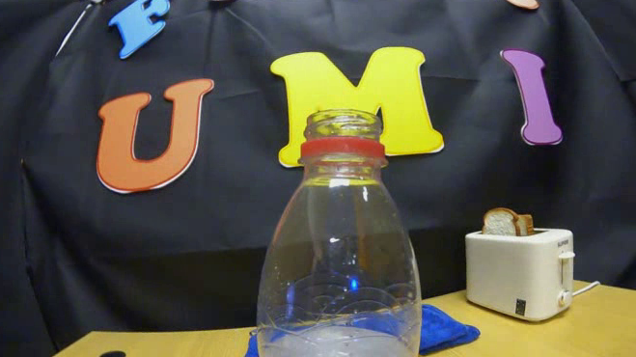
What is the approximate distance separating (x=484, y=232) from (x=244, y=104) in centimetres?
54.5

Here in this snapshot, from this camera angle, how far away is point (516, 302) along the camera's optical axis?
1.175ft

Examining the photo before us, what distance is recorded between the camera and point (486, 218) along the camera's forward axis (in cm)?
49.5

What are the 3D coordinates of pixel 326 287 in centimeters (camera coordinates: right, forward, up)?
(0.2, 8.2, -3.5)

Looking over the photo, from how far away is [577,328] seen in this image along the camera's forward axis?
10.53 inches

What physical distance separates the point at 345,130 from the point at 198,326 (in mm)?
578

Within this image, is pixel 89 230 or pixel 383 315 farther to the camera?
pixel 89 230

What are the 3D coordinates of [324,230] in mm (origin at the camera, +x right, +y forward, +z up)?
(2, 88, -17)

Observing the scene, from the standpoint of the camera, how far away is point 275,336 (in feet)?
0.274

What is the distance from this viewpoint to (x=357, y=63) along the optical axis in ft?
2.032

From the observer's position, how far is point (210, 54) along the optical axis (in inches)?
25.60

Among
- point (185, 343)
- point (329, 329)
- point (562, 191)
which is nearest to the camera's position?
point (329, 329)

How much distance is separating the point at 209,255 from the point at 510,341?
1.698 ft

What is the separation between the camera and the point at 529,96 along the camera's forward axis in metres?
0.588

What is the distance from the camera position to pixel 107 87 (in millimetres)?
627

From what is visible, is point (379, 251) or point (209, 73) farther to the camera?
point (209, 73)

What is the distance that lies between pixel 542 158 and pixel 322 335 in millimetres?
720
